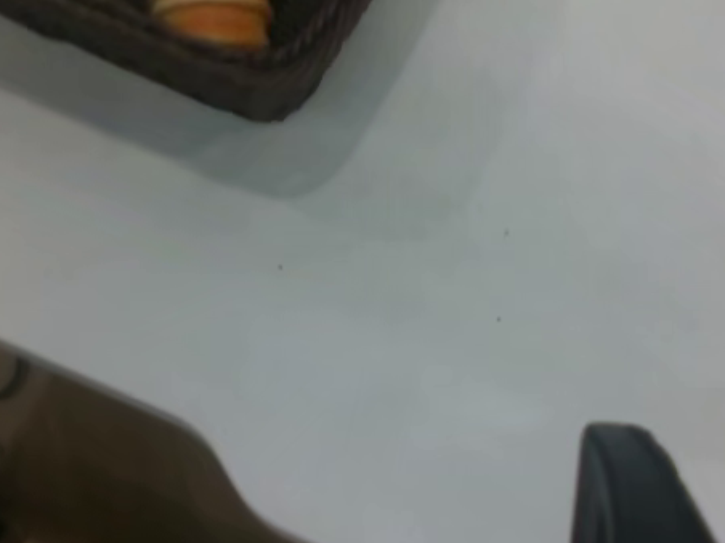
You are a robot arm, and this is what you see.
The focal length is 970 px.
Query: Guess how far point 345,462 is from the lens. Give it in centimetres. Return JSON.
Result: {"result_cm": 42.4}
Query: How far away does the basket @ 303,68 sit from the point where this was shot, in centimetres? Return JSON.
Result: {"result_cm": 40.5}
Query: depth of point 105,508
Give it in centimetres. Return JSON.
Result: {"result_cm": 128.8}
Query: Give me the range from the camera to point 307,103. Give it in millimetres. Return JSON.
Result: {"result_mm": 499}
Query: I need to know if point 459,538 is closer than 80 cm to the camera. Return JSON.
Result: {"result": true}
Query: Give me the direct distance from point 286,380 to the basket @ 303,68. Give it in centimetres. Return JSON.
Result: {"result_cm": 13.9}
